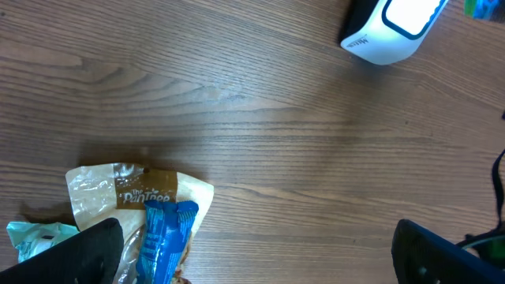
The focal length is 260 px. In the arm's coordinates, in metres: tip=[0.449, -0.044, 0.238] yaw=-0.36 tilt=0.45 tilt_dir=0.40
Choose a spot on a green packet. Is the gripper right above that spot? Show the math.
Green packet: pixel (34, 237)
Spot straight below the gripper: (189, 140)
Gap right in the image ≈ -0.160 m
Gap up in the image ≈ -0.089 m
Image right, in the arm's axes = (cos(yaw), sin(yaw)) = (cos(-0.36), sin(-0.36)) = (0.936, -0.352)
Image up, in the arm's axes = (-sin(yaw), cos(yaw)) = (0.352, 0.936)
Move = gap right · image right + gap up · image up = -0.160 · (0.936, -0.352) + (-0.089) · (0.352, 0.936) = (-0.181, -0.027) m
Target = tip + move = (0.449, -0.044) + (-0.181, -0.027) = (0.268, -0.071) m
Length of the move = √((-0.181)² + (-0.027)²) = 0.183 m
Lined up (within 0.02 m)? 0.183 ≥ 0.02, so no
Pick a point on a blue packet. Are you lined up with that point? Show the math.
Blue packet: pixel (170, 216)
Spot straight below the gripper: (189, 140)
Gap right in the image ≈ -0.027 m
Gap up in the image ≈ -0.070 m
Image right, in the arm's axes = (cos(yaw), sin(yaw)) = (cos(-0.36), sin(-0.36)) = (0.936, -0.352)
Image up, in the arm's axes = (-sin(yaw), cos(yaw)) = (0.352, 0.936)
Move = gap right · image right + gap up · image up = -0.027 · (0.936, -0.352) + (-0.070) · (0.352, 0.936) = (-0.050, -0.056) m
Target = tip + move = (0.449, -0.044) + (-0.050, -0.056) = (0.399, -0.100) m
Length of the move = √((-0.050)² + (-0.056)²) = 0.075 m
Lined up (within 0.02 m)? 0.075 ≥ 0.02, so no
